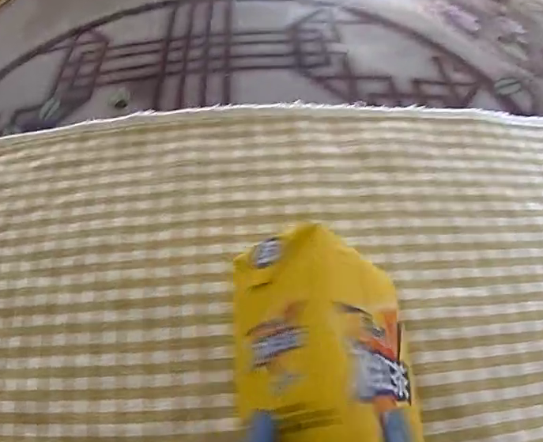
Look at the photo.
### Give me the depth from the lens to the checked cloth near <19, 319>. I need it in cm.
20.1cm

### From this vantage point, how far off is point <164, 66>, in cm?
31.4cm

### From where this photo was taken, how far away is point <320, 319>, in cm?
13.4cm

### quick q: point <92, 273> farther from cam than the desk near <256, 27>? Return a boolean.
false

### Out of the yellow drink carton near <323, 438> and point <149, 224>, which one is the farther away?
point <149, 224>

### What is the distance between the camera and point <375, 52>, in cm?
32.3cm

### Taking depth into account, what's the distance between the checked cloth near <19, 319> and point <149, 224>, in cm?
7.8cm

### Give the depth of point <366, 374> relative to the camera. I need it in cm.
12.8cm

